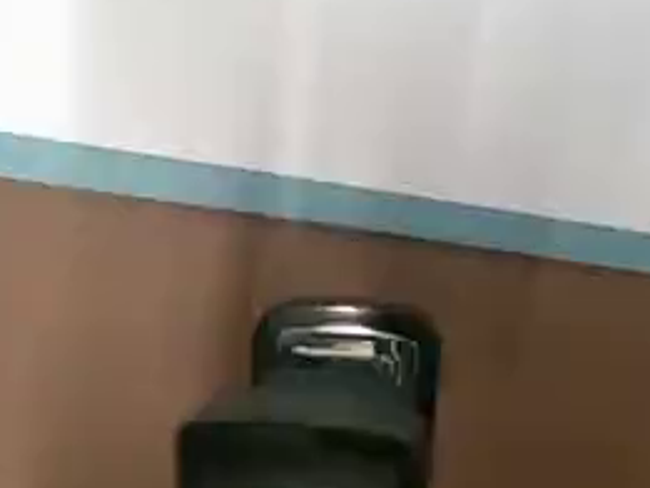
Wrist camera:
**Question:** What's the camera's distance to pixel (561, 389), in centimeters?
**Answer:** 20.8 centimeters

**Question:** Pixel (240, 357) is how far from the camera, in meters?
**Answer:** 0.207 meters

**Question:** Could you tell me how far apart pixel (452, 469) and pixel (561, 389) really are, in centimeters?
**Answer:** 3.0 centimeters

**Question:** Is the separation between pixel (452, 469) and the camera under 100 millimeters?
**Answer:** no

